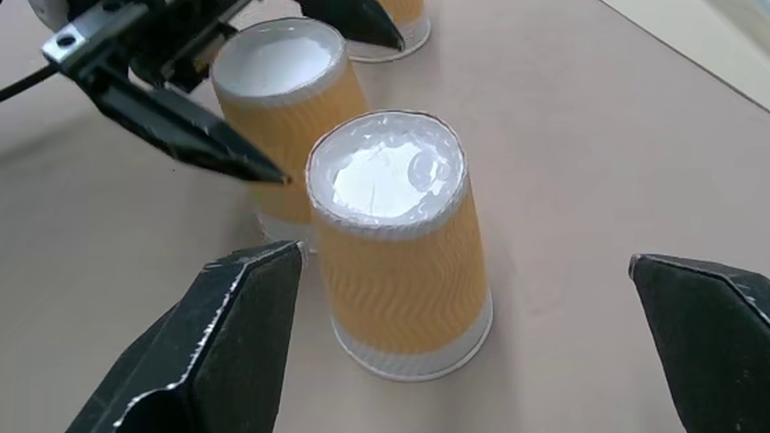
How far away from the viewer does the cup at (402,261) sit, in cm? The camera is 17.7 centimetres from the cup at (402,261).
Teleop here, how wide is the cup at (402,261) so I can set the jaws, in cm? About 5.8 centimetres.
